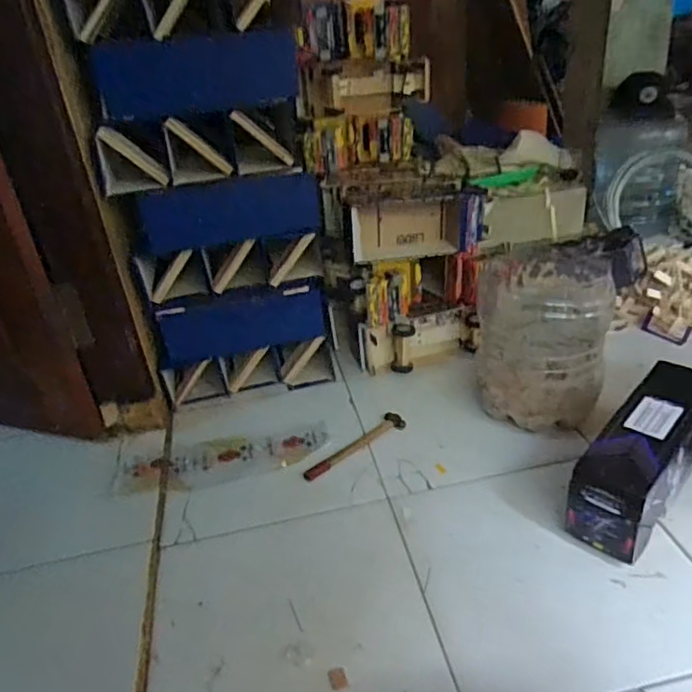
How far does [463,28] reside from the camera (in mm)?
2269

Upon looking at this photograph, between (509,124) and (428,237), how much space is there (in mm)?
1373

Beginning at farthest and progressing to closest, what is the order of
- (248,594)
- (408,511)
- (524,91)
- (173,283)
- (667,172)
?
(524,91) > (667,172) > (173,283) > (408,511) > (248,594)

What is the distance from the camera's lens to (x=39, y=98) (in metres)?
0.939

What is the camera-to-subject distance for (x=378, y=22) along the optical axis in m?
1.316

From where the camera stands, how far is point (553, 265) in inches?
46.88

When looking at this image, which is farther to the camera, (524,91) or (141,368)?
(524,91)

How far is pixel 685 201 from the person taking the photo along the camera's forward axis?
72.12 inches

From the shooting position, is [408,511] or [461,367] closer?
[408,511]

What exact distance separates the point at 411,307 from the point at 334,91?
54.5 cm

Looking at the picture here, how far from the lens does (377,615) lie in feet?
2.784

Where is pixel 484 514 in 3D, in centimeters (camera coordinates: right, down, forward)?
(22.5, 27.4, 97.5)

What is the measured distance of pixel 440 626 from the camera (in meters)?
0.819

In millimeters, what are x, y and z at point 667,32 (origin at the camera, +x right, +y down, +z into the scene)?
(939, -917, 1750)

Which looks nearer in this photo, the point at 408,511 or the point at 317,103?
the point at 408,511

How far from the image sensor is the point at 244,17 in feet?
3.246

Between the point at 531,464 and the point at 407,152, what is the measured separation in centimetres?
81.7

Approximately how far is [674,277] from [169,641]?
1360mm

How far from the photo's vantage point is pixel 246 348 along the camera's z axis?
1319 millimetres

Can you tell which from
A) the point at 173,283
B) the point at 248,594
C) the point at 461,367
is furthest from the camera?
the point at 461,367

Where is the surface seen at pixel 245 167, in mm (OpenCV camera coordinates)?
(-191, -340, 1139)

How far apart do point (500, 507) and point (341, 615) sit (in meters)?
0.312

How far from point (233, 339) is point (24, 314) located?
0.403m
